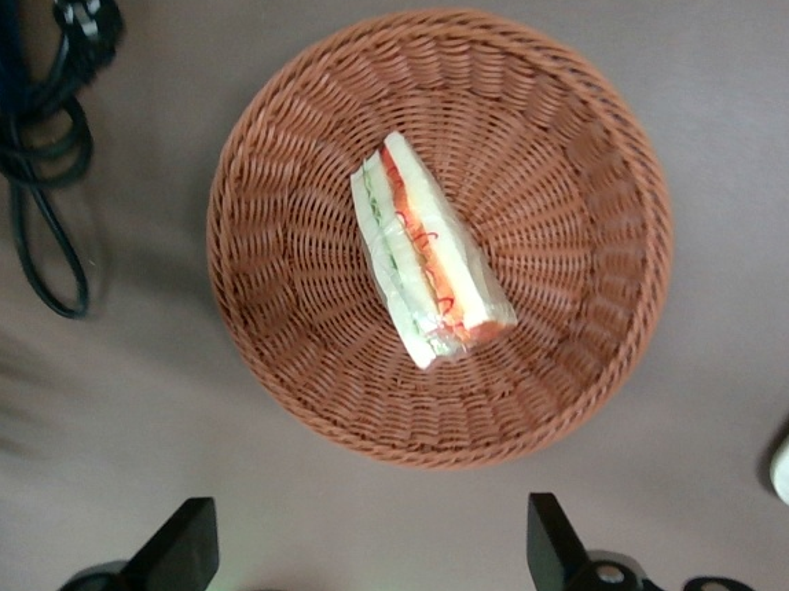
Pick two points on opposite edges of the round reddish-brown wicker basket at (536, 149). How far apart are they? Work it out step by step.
True size ≈ 28.6 cm
Opposite edges: (208, 239), (670, 239)
Size in pixels = 670 − 208 = 462 px
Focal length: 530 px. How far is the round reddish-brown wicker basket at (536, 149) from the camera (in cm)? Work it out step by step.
Depth = focal length × true size / size in pixels = 530 × 28.6 / 462 = 32.8 cm
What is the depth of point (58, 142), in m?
0.37
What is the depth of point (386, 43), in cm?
30.1
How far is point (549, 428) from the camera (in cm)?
36.5
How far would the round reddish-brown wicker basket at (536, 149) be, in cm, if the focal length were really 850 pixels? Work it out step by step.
Depth = focal length × true size / size in pixels = 850 × 28.6 / 462 = 52.6 cm
